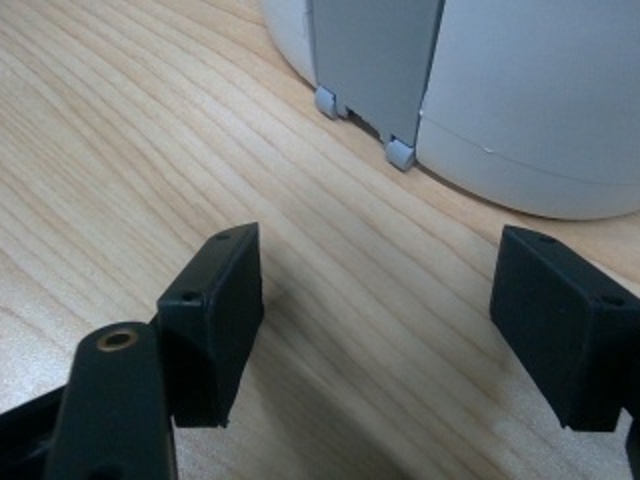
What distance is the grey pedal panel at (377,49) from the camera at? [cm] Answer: I'd say 10.3 centimetres.
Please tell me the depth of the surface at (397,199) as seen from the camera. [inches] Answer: Roughly 4.9 inches from the viewpoint.
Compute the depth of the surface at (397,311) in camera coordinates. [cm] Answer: Maybe 10.8 centimetres.
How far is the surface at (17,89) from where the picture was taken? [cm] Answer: Looks like 15.2 centimetres.
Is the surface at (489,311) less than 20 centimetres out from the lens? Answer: Yes
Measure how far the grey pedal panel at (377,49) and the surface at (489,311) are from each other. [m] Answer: About 0.069 metres.
